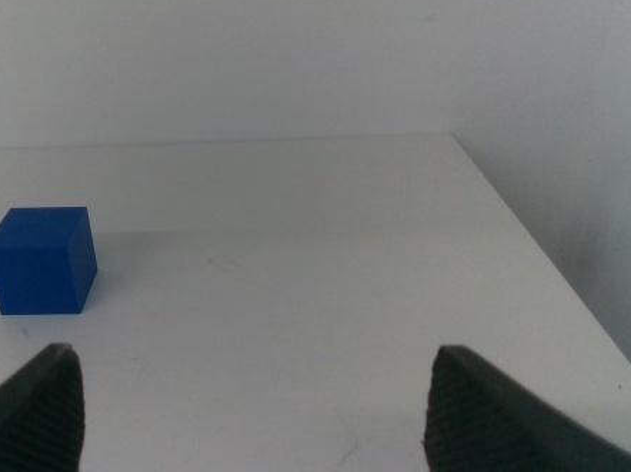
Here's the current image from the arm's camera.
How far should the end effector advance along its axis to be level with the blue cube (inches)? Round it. 10 inches
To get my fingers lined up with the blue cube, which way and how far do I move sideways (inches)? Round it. 5 inches left
